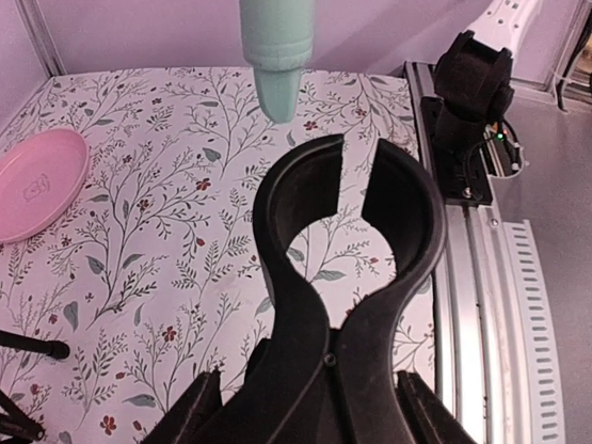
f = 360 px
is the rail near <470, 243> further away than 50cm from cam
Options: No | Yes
No
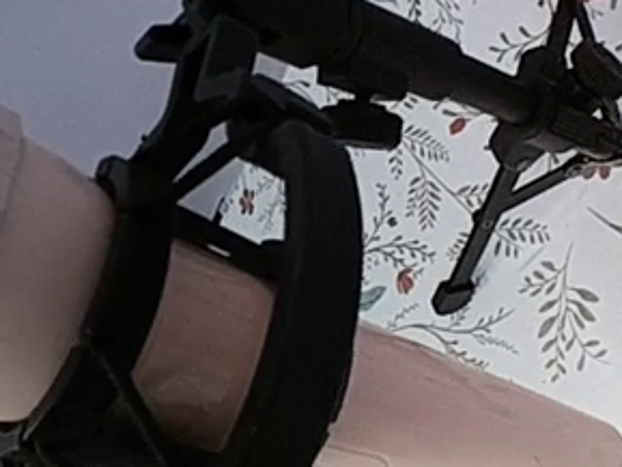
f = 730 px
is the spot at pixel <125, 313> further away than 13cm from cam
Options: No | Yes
No
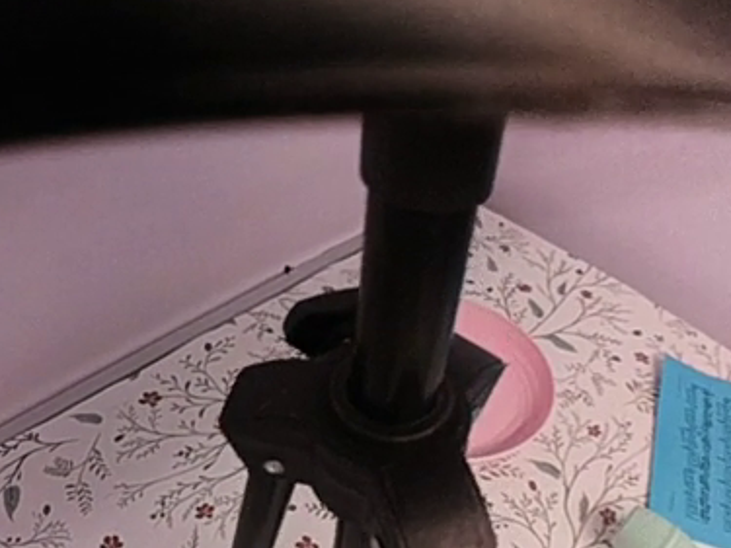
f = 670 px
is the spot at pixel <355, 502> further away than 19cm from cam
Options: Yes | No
No
